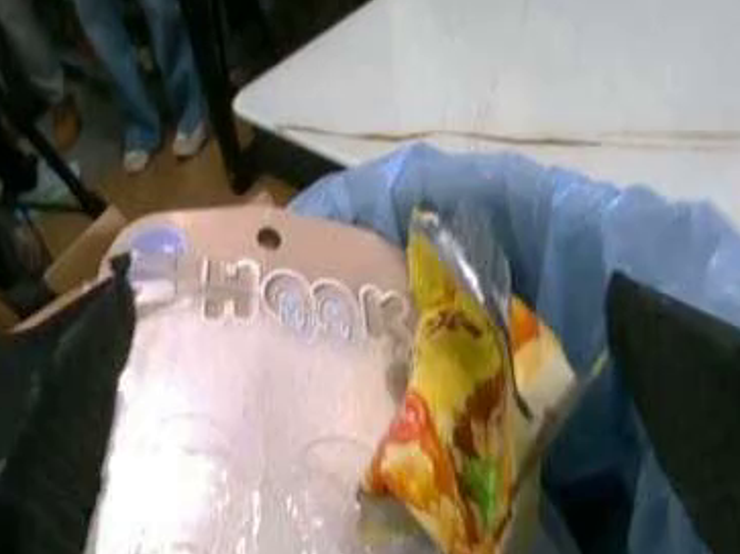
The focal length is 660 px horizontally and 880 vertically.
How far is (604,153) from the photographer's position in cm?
37.5

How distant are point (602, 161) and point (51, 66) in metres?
3.013

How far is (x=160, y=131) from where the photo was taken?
2469mm

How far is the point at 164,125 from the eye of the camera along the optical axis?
2534mm

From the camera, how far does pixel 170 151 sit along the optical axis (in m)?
2.456

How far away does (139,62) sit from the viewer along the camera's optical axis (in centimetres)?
233.7

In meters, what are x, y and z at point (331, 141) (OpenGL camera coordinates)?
(-0.029, 0.072, -0.468)

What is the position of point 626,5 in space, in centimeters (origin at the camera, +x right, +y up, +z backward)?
(17.9, 14.4, -48.8)

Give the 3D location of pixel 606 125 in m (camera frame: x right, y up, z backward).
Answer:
(0.134, 0.065, -0.395)

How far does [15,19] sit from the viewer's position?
105.75 inches

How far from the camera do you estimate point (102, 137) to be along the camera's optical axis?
2705 millimetres

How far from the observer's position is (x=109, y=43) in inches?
86.52

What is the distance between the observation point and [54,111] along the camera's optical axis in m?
2.893
